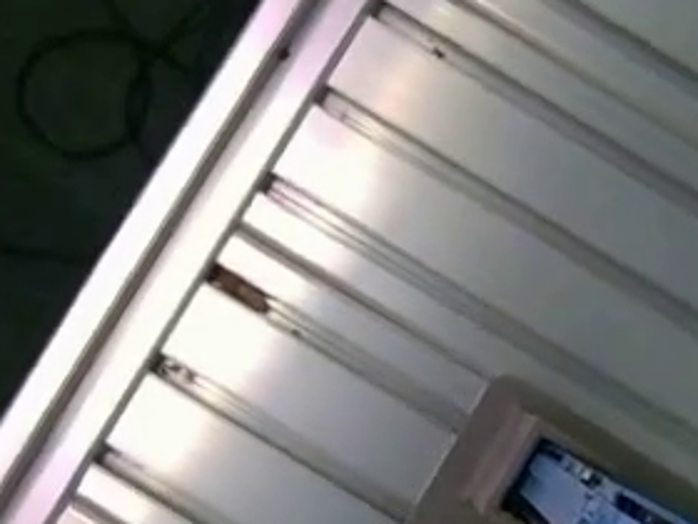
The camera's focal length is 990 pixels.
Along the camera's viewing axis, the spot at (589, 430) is 36.8 cm out.
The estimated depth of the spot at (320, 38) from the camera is 38.6 cm.
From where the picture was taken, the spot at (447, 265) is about 38.0 cm away.
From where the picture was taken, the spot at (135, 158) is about 123.5 cm away.
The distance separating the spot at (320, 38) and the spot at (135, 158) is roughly 88.6 cm.
